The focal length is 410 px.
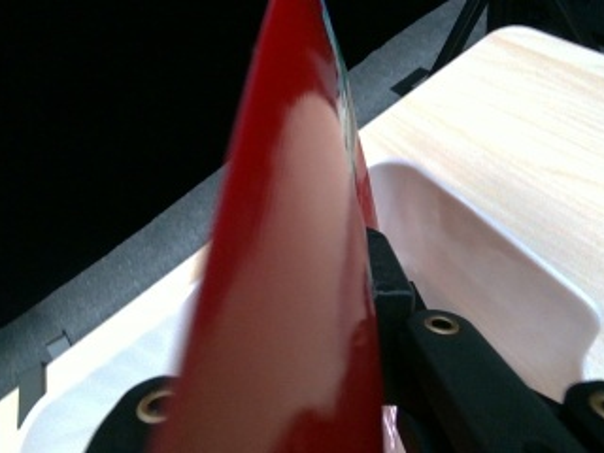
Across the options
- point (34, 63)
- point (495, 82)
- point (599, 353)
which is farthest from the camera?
point (34, 63)

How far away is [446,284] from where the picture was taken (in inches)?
9.69

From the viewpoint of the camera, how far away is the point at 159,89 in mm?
955

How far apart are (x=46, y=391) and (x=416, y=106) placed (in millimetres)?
374

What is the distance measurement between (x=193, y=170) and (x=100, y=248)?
34.1 cm

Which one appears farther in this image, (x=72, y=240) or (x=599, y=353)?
(x=72, y=240)

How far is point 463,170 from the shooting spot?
11.81 inches

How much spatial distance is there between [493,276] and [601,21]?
1155 millimetres

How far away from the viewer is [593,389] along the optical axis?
62 millimetres

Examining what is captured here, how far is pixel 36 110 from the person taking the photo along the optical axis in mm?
837

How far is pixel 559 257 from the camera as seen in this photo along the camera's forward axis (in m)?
0.247

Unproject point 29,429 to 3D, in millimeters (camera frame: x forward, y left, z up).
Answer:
(192, 128, -96)

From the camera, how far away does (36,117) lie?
847mm

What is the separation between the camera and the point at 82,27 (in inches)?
31.20

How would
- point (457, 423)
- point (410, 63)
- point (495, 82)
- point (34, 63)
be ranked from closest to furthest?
point (457, 423) → point (495, 82) → point (34, 63) → point (410, 63)

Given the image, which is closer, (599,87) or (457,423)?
(457,423)

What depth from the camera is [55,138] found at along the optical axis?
893 mm

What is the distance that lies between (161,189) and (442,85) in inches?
37.22

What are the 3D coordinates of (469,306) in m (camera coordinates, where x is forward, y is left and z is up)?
(0.237, -0.097, -0.046)

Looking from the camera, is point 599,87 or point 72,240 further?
point 72,240

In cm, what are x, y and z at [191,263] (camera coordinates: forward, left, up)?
(33.5, 9.0, -3.0)

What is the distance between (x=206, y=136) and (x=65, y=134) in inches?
13.53

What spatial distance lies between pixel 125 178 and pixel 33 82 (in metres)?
0.311
